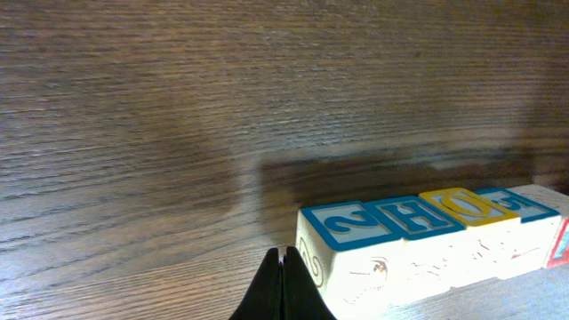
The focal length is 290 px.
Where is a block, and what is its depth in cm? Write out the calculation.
Position in the image: (534, 235)
Endpoints: (514, 191), (534, 269)
Span in the image = √((534 - 514)² + (269 - 191)²) = 81 px
Actual span ≈ 3.9 cm
Depth = focal length × actual span / span in the image = 290 × 3.9 / 81 = 14.0 cm
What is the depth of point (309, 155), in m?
0.11
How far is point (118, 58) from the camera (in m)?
0.08
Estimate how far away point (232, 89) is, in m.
0.10
